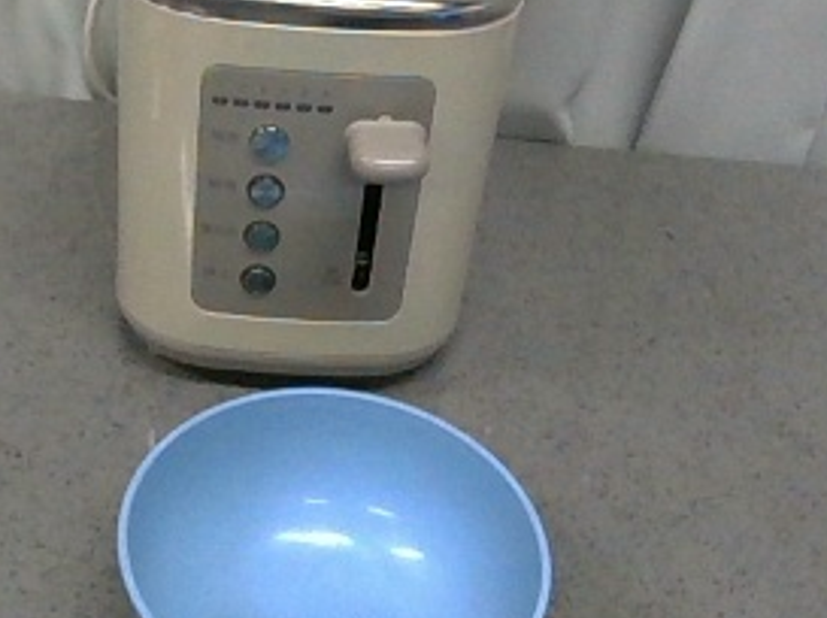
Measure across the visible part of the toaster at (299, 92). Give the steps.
True size ~ 14.1 cm
Opposite edges: (120, 82), (498, 104)
Size in pixels = sqrt((498 - 120)**2 + (104 - 82)**2) = 379 px
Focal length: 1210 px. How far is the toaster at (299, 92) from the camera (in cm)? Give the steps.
Depth = focal length * true size / size in pixels = 1210 * 14.1 / 379 = 45.0 cm
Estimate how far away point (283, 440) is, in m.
0.436
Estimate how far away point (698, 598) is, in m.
0.440
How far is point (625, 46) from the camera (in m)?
0.691
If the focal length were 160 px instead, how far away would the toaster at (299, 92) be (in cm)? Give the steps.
Depth = focal length * true size / size in pixels = 160 * 14.1 / 379 = 6.0 cm
